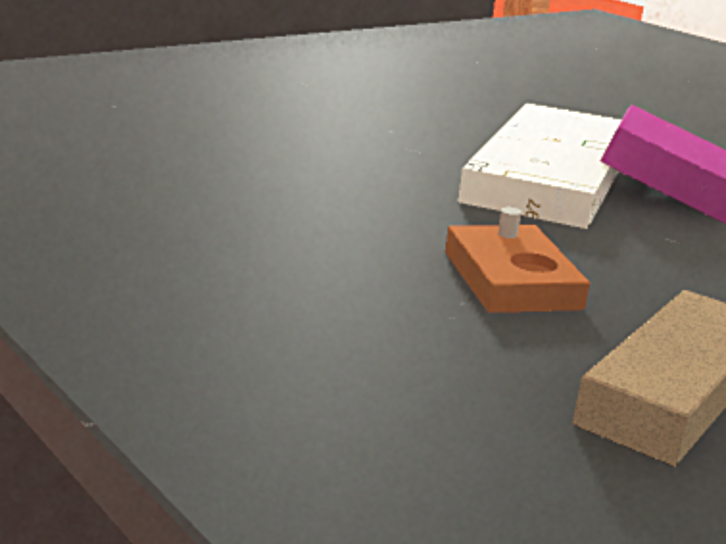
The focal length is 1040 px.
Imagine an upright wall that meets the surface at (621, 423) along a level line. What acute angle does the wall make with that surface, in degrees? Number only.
0
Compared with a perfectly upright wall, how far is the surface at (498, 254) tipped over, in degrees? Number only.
90
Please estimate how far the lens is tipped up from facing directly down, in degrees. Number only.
66
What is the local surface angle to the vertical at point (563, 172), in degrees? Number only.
90
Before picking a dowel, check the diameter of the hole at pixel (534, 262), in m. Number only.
0.020
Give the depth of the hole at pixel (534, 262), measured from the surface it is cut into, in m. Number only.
0.005
